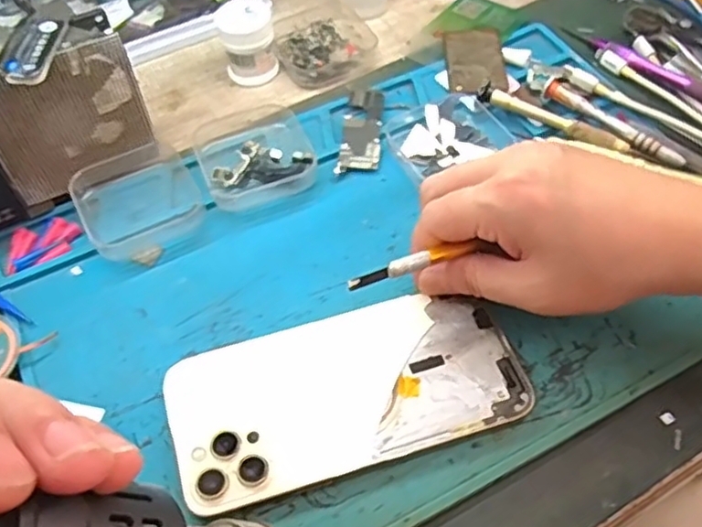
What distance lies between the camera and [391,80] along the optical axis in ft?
1.432

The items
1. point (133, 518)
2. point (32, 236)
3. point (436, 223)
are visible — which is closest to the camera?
point (133, 518)

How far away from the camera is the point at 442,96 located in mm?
413

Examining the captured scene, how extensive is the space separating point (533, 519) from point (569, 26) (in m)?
0.343

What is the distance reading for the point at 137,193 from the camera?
380 millimetres

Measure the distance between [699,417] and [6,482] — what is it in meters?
0.284

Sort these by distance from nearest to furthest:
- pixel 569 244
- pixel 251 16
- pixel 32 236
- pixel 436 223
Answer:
1. pixel 569 244
2. pixel 436 223
3. pixel 32 236
4. pixel 251 16

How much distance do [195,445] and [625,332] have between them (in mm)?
211

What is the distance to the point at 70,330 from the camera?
0.333 m

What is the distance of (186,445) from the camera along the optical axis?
287 mm

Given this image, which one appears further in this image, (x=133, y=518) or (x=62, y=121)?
(x=62, y=121)

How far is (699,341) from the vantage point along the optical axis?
312 millimetres

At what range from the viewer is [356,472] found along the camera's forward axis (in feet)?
0.927

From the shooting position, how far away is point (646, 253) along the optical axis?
26.2 centimetres

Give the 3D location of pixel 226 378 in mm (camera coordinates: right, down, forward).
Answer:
(-58, 54, 308)

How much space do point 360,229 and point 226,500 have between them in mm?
160

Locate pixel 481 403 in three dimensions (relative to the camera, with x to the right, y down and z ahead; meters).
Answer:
(0.059, 0.064, 0.293)

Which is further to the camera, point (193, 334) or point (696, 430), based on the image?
point (193, 334)

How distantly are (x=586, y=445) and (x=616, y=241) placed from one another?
9.4 cm

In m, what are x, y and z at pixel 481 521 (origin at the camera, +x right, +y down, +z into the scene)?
(0.056, 0.111, 0.274)

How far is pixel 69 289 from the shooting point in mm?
348

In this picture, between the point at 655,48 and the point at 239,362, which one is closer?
the point at 239,362

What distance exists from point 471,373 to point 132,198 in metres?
0.213
